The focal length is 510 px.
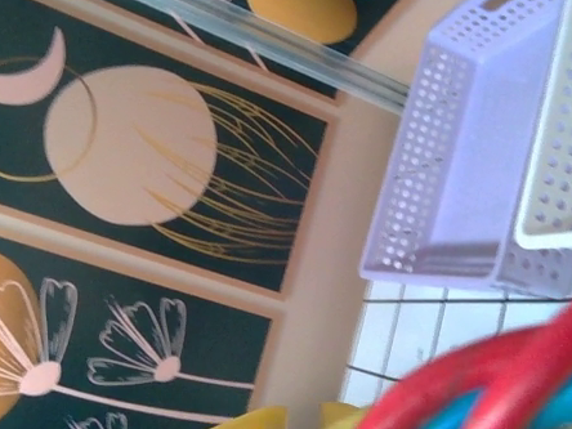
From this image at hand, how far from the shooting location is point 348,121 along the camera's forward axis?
2.968 feet

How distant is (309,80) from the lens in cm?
89.7

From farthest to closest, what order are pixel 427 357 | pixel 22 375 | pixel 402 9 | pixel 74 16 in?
pixel 74 16
pixel 402 9
pixel 22 375
pixel 427 357

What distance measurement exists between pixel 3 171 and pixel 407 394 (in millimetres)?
787

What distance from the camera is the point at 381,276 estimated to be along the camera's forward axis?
560 millimetres

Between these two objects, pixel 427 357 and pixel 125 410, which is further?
pixel 125 410

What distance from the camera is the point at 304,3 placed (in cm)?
78.8

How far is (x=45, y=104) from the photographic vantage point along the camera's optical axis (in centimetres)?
75.8

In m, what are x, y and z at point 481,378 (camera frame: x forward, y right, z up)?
(0.056, 0.022, -0.019)

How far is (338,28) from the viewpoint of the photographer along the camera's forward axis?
0.825m

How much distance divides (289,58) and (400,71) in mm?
190

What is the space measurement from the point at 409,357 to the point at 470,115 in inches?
12.42

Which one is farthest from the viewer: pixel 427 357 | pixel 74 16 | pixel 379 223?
pixel 74 16

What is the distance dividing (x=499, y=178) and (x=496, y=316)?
0.515ft

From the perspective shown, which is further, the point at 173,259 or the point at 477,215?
the point at 173,259

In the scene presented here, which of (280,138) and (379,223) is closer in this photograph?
(379,223)

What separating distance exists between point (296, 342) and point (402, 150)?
13.85 inches

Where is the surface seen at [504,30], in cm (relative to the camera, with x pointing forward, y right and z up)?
(60.3, 25.7, 21.6)

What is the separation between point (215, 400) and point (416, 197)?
41.9 centimetres

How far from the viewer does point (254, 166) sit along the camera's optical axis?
84.0 centimetres

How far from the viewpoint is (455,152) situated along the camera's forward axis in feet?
2.141

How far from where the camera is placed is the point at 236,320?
2.575 feet

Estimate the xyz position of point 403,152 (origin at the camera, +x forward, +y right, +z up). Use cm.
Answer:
(64.5, 14.9, 7.8)
